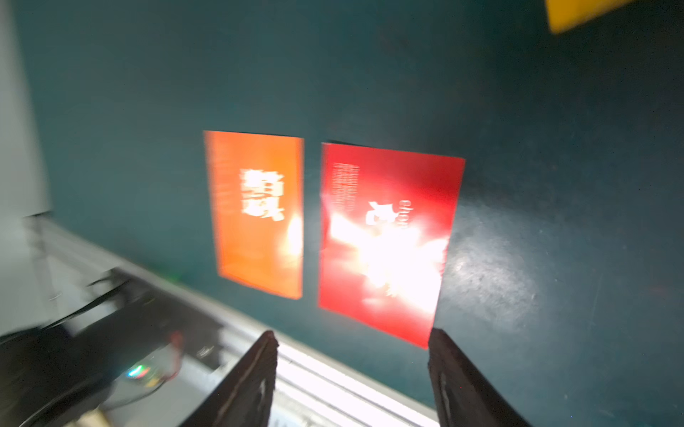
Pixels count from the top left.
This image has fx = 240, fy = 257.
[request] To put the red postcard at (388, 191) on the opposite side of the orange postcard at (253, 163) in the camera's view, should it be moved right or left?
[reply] Left
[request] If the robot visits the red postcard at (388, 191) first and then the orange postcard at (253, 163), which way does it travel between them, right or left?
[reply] Left
